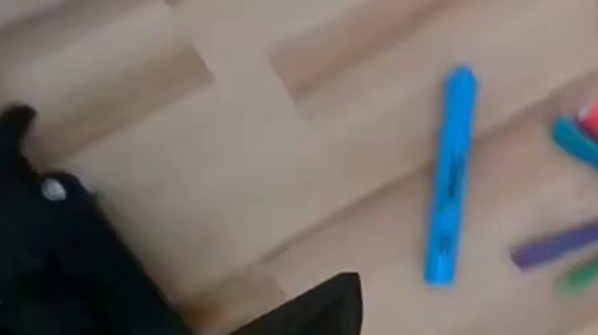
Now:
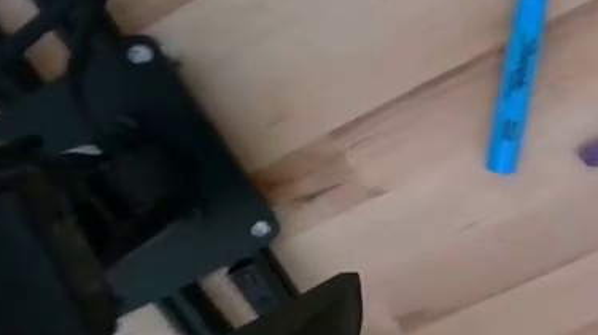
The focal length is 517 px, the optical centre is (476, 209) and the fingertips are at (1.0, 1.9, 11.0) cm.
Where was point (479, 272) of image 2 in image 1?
out of view
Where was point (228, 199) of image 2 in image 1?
out of view
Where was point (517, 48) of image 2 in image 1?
[446, 165]
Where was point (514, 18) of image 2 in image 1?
[440, 138]
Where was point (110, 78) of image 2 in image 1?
[21, 216]
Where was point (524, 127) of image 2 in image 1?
[458, 238]
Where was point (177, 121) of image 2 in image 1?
[93, 255]
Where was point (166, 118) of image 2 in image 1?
[81, 252]
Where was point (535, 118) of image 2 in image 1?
[467, 228]
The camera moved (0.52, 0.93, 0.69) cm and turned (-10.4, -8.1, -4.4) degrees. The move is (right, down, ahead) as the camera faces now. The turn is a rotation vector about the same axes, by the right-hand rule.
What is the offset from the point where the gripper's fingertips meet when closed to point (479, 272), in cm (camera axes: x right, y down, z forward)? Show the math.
Match in image 1: out of view, so can't triangulate
Depth: about 32.5 cm
Right of the camera = (x - centre x) * depth / focal length = (479 - 476) * 32.5 / 517 = 0.2 cm
Down from the camera = (y - centre y) * depth / focal length = (272 - 209) * 32.5 / 517 = 4.0 cm
From the fingertips = (right, down, depth) - fingertips = (0.2, 4.0, 32.5) - (1.0, 1.9, 11.0) = (-0.8, 2.1, 21.5) cm
Would the fingertips close on that exact spot? no
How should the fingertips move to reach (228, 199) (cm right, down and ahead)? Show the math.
Match in image 1: out of view, so can't triangulate
Depth: about 28.2 cm
Right of the camera: about -13.7 cm
Down from the camera: about -0.6 cm
From the fingertips = (right, down, depth) - fingertips = (-13.7, -0.6, 28.2) - (1.0, 1.9, 11.0) = (-14.7, -2.5, 17.2) cm
Would the fingertips close on that exact spot? no
